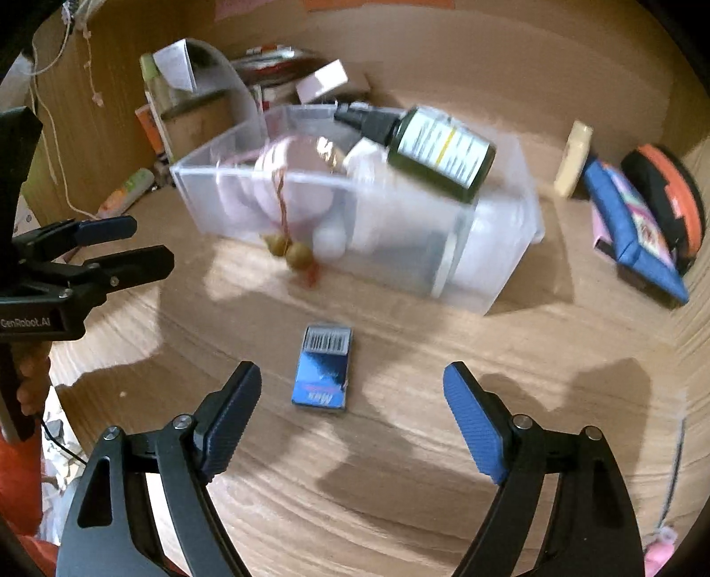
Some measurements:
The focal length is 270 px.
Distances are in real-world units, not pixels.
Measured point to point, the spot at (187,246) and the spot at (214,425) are 0.216 m apart.
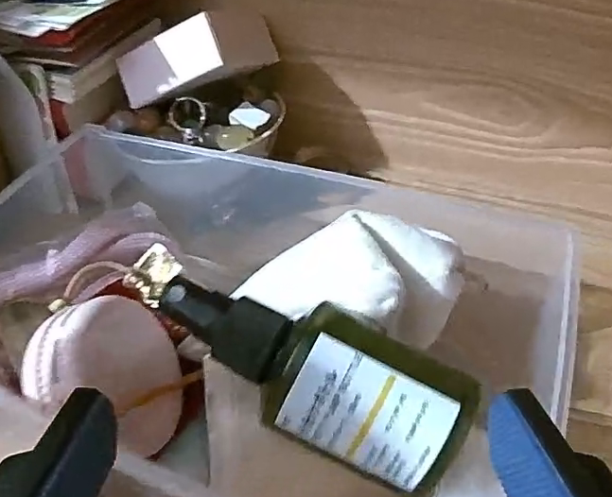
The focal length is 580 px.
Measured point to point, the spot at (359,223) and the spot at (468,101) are 0.180 m apart.
